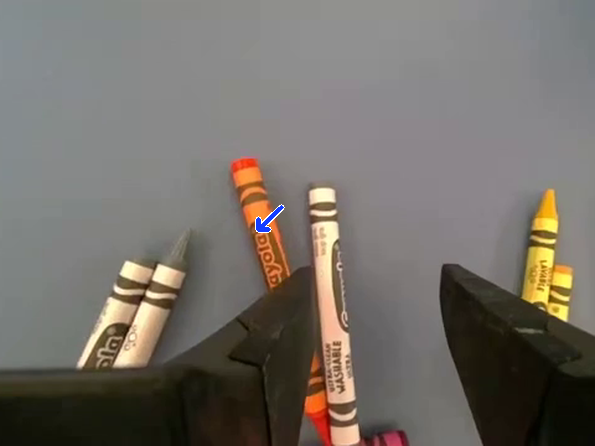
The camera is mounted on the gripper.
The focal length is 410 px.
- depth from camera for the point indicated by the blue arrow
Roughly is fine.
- 12 cm
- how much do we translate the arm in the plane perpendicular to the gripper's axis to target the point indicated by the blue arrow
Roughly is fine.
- 4 cm to the left, 1 cm up
